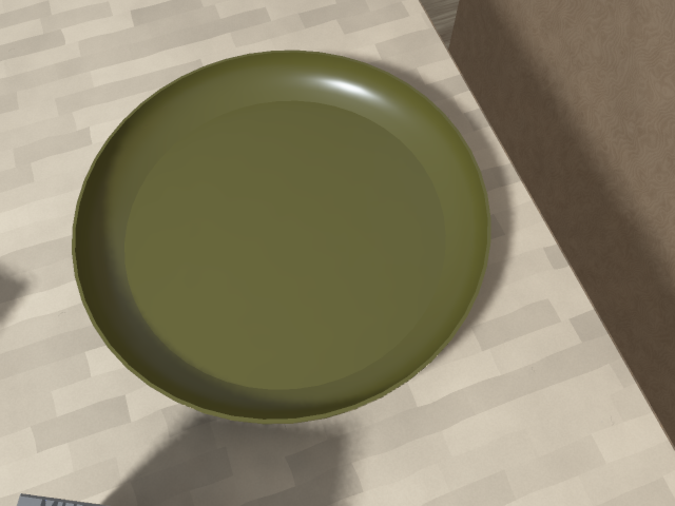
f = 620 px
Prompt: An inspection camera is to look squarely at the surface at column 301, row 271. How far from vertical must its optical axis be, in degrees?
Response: 0

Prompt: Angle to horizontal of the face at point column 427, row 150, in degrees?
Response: 32

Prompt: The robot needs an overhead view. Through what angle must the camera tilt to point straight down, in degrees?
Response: 25

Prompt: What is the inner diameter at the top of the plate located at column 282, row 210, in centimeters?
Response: 19.1

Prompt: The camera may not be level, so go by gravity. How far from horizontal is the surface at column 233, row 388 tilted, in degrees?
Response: 27

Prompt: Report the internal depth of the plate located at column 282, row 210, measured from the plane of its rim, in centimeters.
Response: 2.0

